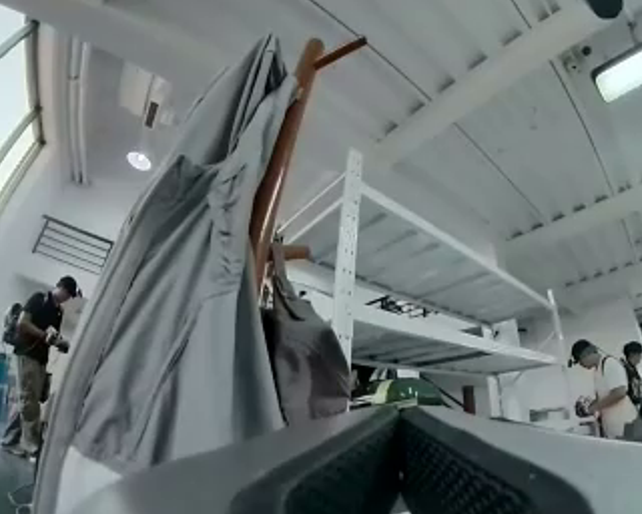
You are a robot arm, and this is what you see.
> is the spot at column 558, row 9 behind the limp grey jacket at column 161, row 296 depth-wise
yes
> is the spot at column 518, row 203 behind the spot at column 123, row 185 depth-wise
no
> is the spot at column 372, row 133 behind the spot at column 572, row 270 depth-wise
no
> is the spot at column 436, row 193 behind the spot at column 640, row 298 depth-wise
no
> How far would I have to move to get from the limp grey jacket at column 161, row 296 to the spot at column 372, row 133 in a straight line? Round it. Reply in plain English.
The estimated distance from the spot at column 372, row 133 to the limp grey jacket at column 161, row 296 is 2.1 meters.
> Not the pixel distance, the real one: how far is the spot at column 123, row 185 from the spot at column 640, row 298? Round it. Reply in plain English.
The distance separating the spot at column 123, row 185 and the spot at column 640, row 298 is roughly 9.5 meters.
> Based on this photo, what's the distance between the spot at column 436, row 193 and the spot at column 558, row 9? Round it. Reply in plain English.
The actual distance between the spot at column 436, row 193 and the spot at column 558, row 9 is close to 1.7 meters.
